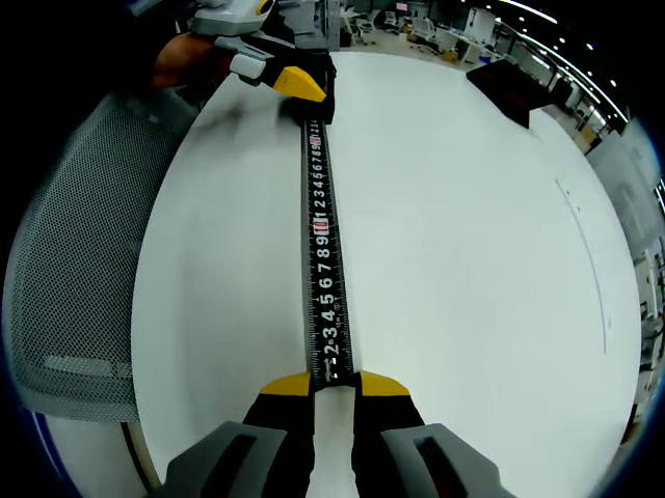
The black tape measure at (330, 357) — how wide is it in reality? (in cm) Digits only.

2.2

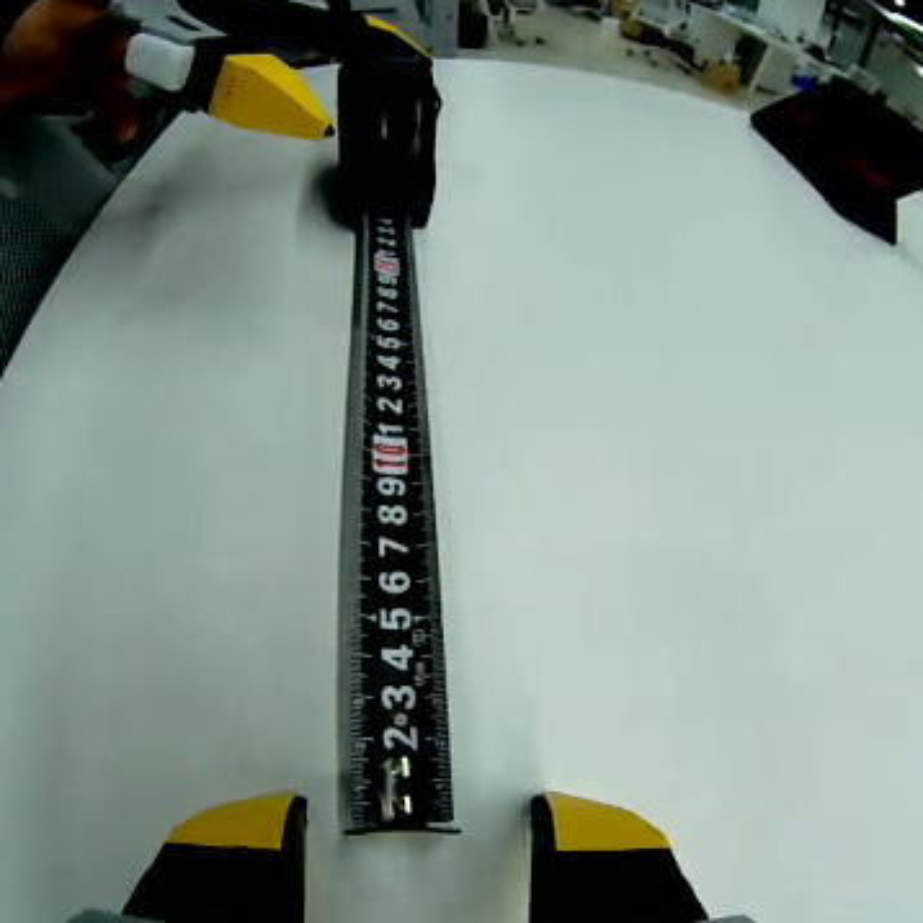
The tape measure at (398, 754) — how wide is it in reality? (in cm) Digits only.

2.4

